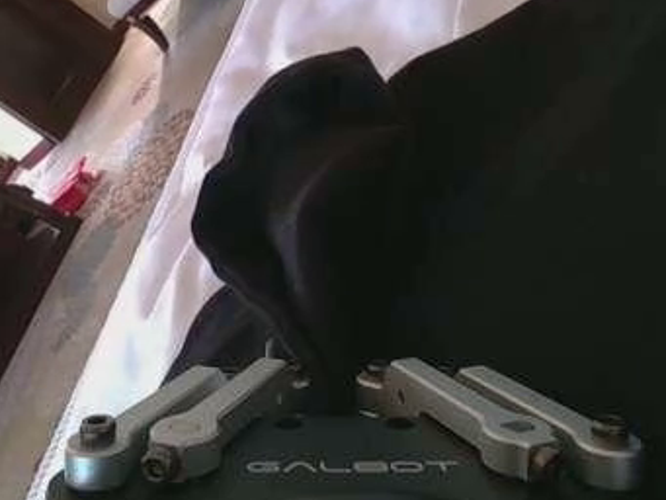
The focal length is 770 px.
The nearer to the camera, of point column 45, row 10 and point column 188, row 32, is point column 188, row 32.
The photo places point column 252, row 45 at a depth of 0.57 m.
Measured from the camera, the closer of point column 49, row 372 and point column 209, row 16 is point column 49, row 372.
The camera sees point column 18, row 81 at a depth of 4.45 m.
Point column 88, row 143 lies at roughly 3.95 m from the camera.
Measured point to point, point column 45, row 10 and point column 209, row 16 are 1.73 m apart.
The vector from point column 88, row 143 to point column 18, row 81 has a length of 0.91 m.
